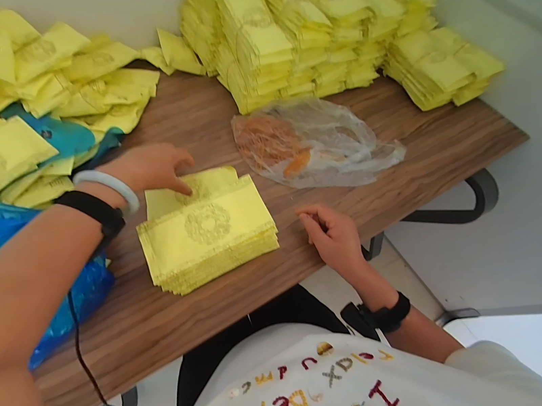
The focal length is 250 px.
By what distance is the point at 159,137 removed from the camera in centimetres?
53.2

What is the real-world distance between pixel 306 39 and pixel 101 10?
3.851 ft

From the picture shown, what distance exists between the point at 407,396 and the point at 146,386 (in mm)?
1101

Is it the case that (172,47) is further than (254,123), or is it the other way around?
(172,47)

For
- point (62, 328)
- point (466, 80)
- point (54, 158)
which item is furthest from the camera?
point (466, 80)

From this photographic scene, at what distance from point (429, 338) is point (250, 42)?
0.541 meters

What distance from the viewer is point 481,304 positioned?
98.0 cm

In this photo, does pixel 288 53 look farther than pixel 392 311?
Yes

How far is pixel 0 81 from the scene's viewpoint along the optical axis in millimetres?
429

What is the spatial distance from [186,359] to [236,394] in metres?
0.354

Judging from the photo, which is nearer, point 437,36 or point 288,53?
point 288,53

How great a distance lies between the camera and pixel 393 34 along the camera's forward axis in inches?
22.23

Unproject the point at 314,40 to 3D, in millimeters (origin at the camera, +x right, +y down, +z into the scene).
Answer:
(79, -297, 450)

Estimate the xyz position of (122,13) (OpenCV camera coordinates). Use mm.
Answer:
(-677, -868, 1126)

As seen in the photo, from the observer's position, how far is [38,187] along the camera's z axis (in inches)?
17.26

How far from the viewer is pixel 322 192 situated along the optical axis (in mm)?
487

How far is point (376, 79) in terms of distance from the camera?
633mm

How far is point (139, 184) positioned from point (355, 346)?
0.337 m

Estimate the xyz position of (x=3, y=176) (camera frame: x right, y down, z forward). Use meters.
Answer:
(-0.430, -0.042, 0.396)

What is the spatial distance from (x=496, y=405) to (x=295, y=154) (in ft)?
1.344

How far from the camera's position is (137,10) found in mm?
1146

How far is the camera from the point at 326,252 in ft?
1.257

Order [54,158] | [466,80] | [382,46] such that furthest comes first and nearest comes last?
[382,46] > [466,80] > [54,158]
